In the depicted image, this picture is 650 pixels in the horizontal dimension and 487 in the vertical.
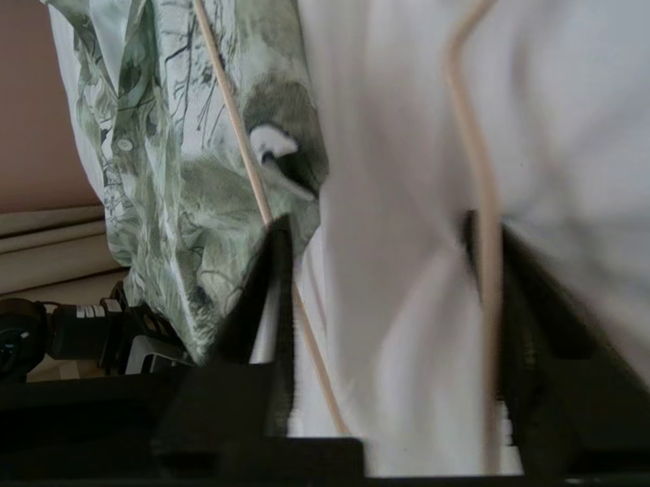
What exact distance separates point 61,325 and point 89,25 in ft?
1.483

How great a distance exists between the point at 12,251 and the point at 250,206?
114.7 cm

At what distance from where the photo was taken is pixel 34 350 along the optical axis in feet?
2.089

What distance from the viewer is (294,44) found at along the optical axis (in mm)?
125

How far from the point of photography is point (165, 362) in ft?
1.831

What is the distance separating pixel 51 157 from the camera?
1.054 metres

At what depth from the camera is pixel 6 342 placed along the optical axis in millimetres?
607

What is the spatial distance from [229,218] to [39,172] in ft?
3.509

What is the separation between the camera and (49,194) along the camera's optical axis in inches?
43.08

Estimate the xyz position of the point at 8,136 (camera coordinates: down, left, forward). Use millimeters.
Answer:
(-239, 703, 1007)

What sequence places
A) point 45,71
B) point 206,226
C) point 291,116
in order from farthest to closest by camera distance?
point 45,71 → point 206,226 → point 291,116

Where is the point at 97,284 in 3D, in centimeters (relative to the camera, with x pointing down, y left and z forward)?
(10.6, 58.9, 116.1)

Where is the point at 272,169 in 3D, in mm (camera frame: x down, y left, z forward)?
(-21, 15, 127)

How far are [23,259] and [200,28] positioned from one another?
1.141m

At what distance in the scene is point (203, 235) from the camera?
0.229 metres

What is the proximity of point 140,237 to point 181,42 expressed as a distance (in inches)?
12.55

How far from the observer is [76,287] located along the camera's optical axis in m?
1.141

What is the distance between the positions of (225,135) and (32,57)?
1.031 meters

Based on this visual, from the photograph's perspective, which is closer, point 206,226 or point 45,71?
point 206,226

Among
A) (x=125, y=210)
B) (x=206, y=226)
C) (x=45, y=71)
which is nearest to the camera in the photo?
(x=206, y=226)

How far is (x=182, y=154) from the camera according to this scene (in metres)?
0.223

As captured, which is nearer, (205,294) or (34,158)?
(205,294)

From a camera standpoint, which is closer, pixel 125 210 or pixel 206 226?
pixel 206 226
